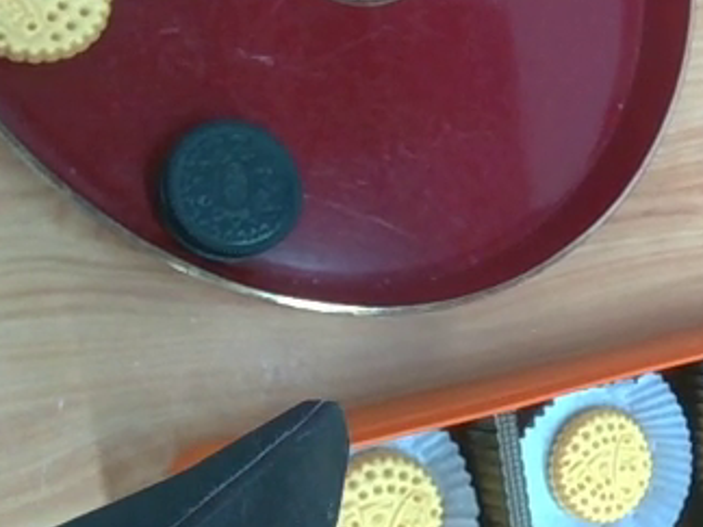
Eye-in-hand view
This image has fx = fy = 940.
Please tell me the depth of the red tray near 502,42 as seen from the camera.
Roughly 38.7 cm.
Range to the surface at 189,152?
I'd estimate 32.6 cm.
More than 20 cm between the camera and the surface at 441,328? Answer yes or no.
Yes
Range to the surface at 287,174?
Around 33.8 cm.
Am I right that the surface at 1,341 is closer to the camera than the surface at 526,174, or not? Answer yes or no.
Yes
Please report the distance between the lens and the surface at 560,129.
39.5 cm.
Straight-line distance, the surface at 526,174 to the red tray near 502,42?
Around 5.5 cm, point to point.
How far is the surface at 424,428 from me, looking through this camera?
About 30.4 cm.
